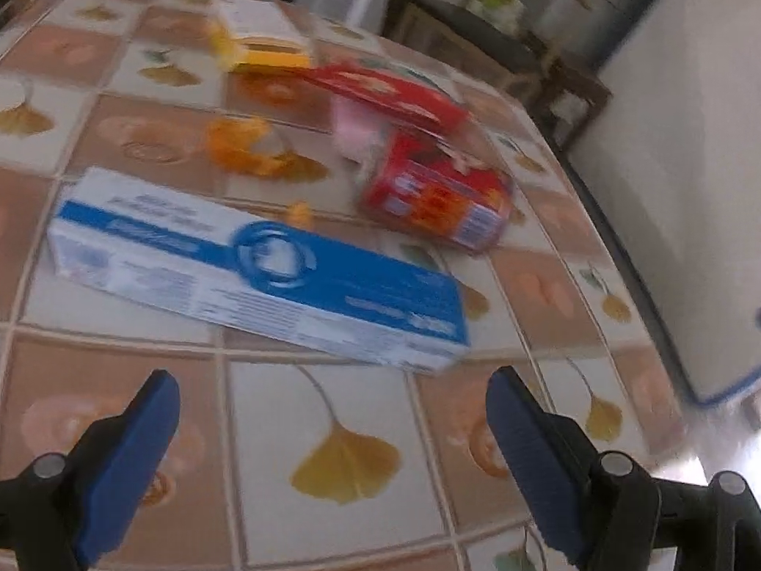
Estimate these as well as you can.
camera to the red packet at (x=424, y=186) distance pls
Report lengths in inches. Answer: 10.2 in.
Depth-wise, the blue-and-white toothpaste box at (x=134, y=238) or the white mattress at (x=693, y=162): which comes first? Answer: The blue-and-white toothpaste box.
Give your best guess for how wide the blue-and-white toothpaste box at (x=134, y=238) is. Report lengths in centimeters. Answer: 5.3 cm.
